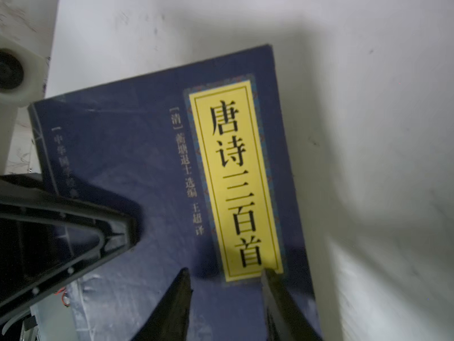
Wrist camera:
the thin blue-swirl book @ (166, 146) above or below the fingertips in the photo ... Above.
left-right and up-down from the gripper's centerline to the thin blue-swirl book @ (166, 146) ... 2.9 cm left / 5.5 cm up.
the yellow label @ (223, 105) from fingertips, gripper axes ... 0.0 cm left / 7.2 cm up / 3.1 cm forward.
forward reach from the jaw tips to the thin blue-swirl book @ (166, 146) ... 2.7 cm.
